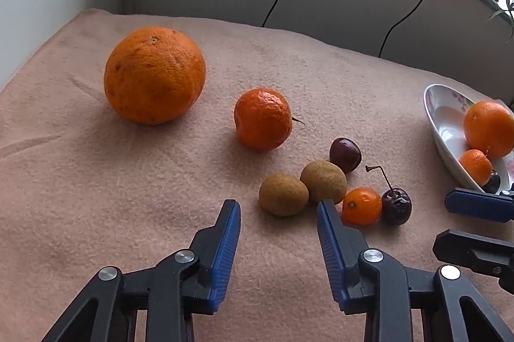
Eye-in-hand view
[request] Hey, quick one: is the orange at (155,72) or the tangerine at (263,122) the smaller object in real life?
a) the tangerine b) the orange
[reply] a)
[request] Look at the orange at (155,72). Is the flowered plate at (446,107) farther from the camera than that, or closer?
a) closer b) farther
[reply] b)
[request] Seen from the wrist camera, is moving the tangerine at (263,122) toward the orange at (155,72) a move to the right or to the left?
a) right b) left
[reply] b)
